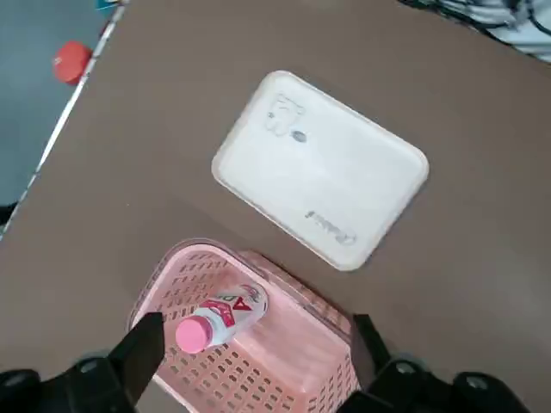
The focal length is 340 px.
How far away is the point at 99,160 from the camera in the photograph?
664 mm

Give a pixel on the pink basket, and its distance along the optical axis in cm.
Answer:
(283,379), 54.4 cm

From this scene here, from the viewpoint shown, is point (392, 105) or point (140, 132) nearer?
point (392, 105)

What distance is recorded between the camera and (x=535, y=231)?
0.466 m

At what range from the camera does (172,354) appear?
1.547 ft

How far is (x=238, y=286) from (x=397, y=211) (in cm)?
27.1

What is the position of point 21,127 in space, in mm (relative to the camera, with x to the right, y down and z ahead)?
(-1268, -415, 1645)

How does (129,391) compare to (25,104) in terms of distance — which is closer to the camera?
(129,391)

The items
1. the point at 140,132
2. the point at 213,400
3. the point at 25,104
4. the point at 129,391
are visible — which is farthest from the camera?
the point at 25,104

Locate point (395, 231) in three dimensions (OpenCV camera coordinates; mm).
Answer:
(183, 32, 515)

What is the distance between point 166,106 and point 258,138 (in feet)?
0.650

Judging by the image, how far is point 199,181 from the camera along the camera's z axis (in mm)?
604

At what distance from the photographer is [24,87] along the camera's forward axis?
5.416ft

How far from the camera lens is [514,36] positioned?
48.8 centimetres

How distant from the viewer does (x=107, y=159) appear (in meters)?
0.659

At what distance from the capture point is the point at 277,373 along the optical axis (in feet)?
1.793

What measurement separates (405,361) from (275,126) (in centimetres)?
50.9

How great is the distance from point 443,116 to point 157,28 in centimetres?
54.3
